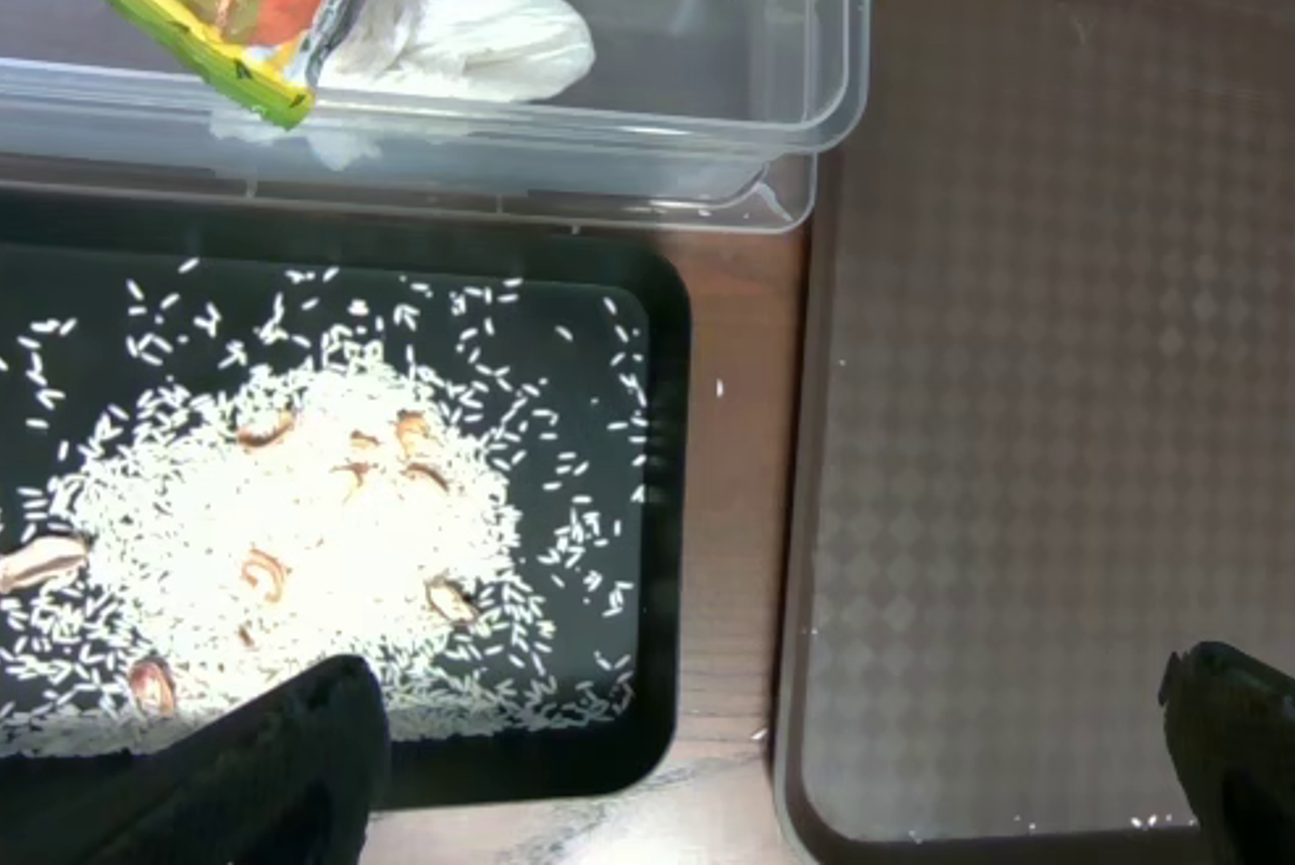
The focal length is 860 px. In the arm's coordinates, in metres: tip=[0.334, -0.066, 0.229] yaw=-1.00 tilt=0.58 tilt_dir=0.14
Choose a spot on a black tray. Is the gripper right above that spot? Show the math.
Black tray: at (69, 243)
Spot straight below the gripper: (600, 518)
Offset right in the image ≈ -0.177 m
Offset up in the image ≈ 0.094 m
Image right, in the arm's axes = (cos(yaw), sin(yaw)) = (cos(-1.00), sin(-1.00)) = (0.540, -0.841)
Image up, in the arm's axes = (-sin(yaw), cos(yaw)) = (0.841, 0.540)
Move = offset right × image right + offset up × image up = -0.177 × (0.540, -0.841) + 0.094 × (0.841, 0.540) = (-0.017, 0.200) m
Goal = tip + move = (0.334, -0.066) + (-0.017, 0.200) = (0.317, 0.134) m
Length of the move = √((-0.017)² + 0.200²) = 0.201 m
Lined up (within 0.02 m)? 0.201 ≥ 0.02, so no
